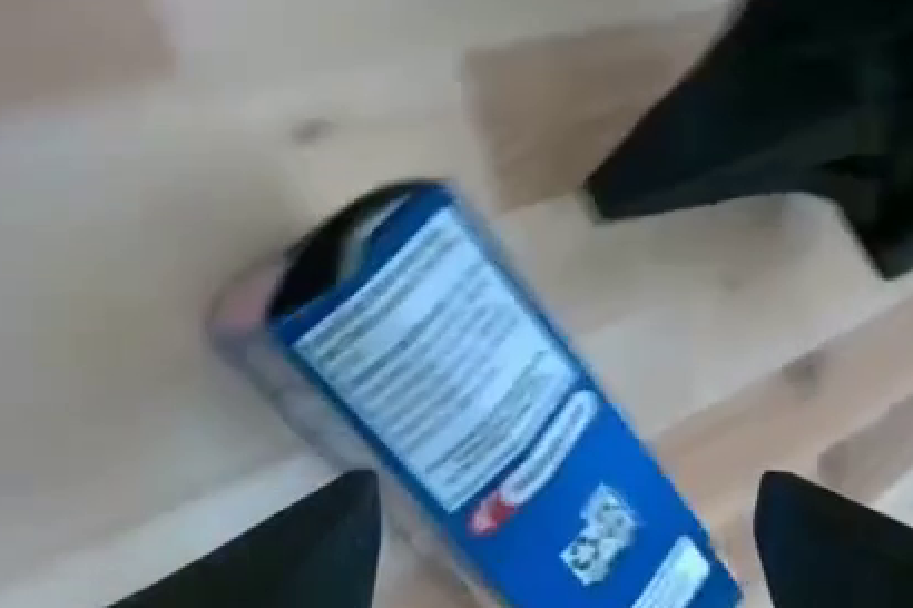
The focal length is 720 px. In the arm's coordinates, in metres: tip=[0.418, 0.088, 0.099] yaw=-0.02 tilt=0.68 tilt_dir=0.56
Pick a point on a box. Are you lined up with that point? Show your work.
Box: at (399, 346)
Going straight down, the gripper lands at: (456, 471)
Gap right in the image ≈ -0.012 m
Gap up in the image ≈ 0.024 m
Image right, in the arm's axes = (cos(yaw), sin(yaw)) = (cos(-0.02), sin(-0.02)) = (1.000, -0.020)
Image up, in the arm's axes = (-sin(yaw), cos(yaw)) = (0.020, 1.000)
Move = gap right · image right + gap up · image up = -0.012 · (1.000, -0.020) + 0.024 · (0.020, 1.000) = (-0.012, 0.024) m
New position = tip + move = (0.418, 0.088) + (-0.012, 0.024) = (0.406, 0.112) m
Length of the move = √((-0.012)² + 0.024²) = 0.027 m
Lined up (within 0.02 m)? 0.027 ≥ 0.02, so no
